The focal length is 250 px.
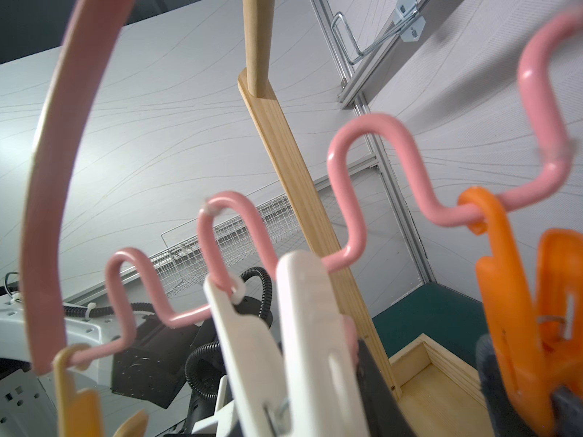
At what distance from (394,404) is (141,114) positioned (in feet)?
2.572

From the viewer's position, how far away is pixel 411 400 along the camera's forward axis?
41.7 cm

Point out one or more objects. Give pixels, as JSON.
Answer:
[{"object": "pink hanger", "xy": [375, 122]}, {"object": "white clothespin", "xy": [306, 340]}]

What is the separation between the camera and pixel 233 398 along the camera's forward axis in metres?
0.251

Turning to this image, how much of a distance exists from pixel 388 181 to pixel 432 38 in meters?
0.366

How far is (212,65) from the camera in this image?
26.66 inches

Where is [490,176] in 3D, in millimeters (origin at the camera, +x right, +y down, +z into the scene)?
(348, -68, 392)

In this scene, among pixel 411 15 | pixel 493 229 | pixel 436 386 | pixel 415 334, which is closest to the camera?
pixel 493 229

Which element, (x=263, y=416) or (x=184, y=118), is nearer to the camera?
(x=263, y=416)

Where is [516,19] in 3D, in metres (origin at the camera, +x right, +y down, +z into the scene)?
(0.282, -0.234, 0.273)

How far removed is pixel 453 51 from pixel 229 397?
21.47 inches

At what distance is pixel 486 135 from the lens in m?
0.369

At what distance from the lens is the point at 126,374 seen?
292 mm

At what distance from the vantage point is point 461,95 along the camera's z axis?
0.386m

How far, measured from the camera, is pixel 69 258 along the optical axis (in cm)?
66.0

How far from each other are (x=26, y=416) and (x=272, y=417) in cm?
45.5

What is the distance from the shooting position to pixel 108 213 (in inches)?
26.27

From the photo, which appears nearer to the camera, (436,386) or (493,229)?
(493,229)
